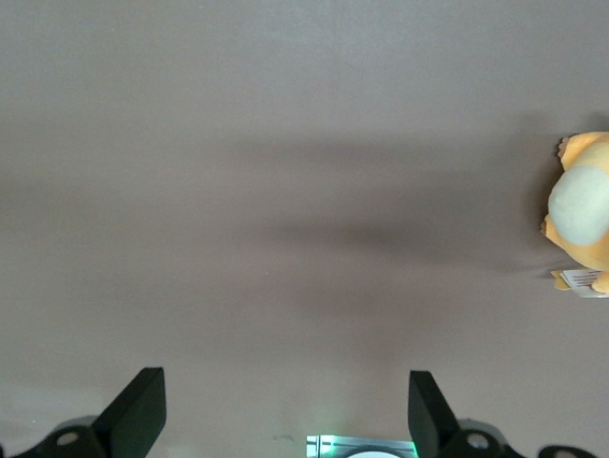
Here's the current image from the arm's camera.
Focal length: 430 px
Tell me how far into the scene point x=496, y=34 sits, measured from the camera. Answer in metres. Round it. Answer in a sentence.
Point x=496, y=34 is at a depth of 0.44 metres.
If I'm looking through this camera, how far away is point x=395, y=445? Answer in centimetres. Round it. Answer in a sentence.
Point x=395, y=445 lies at roughly 70 centimetres from the camera.
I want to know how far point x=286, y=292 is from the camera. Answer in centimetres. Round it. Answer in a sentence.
The range from the camera to point x=286, y=292 is 59 centimetres.
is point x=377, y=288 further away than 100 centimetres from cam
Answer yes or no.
no
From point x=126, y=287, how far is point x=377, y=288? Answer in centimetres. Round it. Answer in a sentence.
The 3D distance between point x=126, y=287 and point x=377, y=288 comes to 35 centimetres.
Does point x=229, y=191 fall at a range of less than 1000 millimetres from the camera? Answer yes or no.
yes
